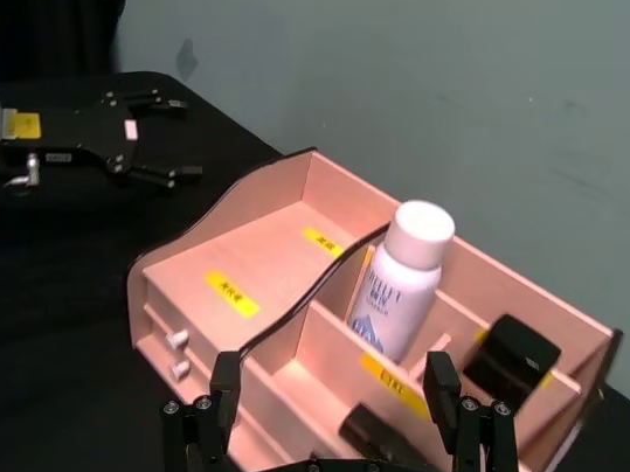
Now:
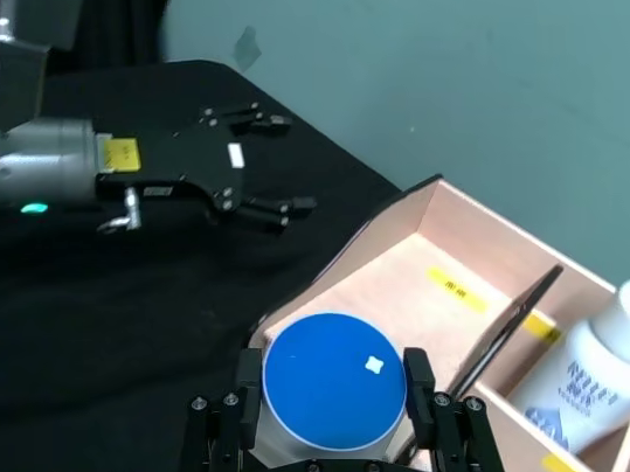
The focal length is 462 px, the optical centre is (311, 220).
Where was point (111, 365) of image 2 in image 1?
[21, 314]
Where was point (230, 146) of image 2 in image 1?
[127, 122]
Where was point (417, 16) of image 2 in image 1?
[320, 23]
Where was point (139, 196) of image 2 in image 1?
[40, 161]
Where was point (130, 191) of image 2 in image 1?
[32, 155]
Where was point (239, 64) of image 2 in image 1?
[181, 74]
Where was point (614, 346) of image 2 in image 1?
[396, 254]
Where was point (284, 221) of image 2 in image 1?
[171, 184]
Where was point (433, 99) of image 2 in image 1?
[337, 96]
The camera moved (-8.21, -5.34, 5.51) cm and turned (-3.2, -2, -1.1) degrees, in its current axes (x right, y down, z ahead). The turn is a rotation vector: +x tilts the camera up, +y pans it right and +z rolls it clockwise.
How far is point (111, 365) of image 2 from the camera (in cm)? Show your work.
Match in image 1: (21, 314)
Lens distortion: small
Without the rotation = (21, 314) rotated by (3.2, 2, 1.1) degrees = (44, 280)
Disparity in y = 280 - 365 = -85 px
Pixels from centre = 280 - 220 = 60 px
Depth = (focal length * move down - pixels from centre * move ahead) / disparity = (462 * (-5.34) - 60 * 5.51) / (-85) = (-2467.08 - 330.6) / (-85) = -2797.68 / (-85) = 32.9 cm
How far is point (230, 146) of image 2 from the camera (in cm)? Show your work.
Match in image 1: (127, 122)
Lens distortion: small
Without the rotation = (127, 122) rotated by (3.2, 2, 1.1) degrees = (145, 93)
Disparity in x = 145 - 230 = -85 px
Pixels from centre = 145 - 311 = -166 px
Depth = (focal length * move right - pixels from centre * move ahead) / disparity = (462 * (-8.21) - (-166) * 5.51) / (-85) = (-3793.02 - (-914.66)) / (-85) = -2878.36 / (-85) = 33.9 cm
